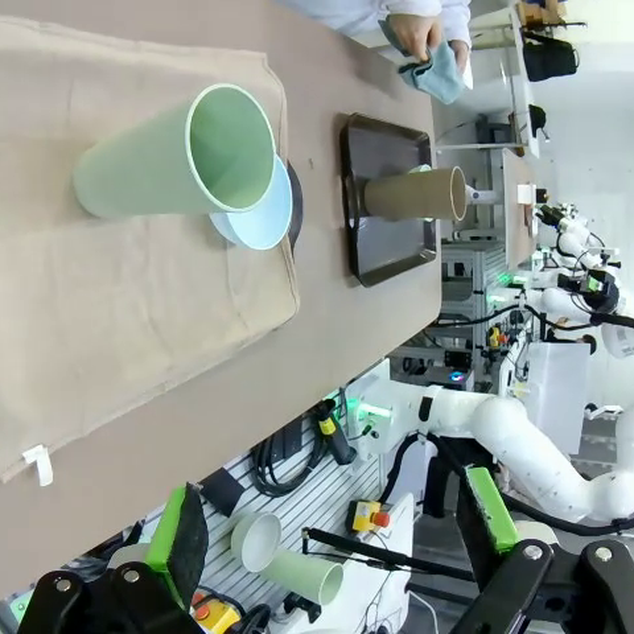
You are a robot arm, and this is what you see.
Q1. Can you tell me if the brown tumbler at (433, 192) is narrow enough for a gripper that opens to 1 inch?
A1. no

Q2. To get to the brown tumbler at (433, 192) in this view, which way must the pale green tumbler at (313, 577) slide, left or right?
A2. right

Q3. In the image, going from the brown tumbler at (433, 192) to the pale green tumbler at (313, 577), is the direction up or down?
A3. down

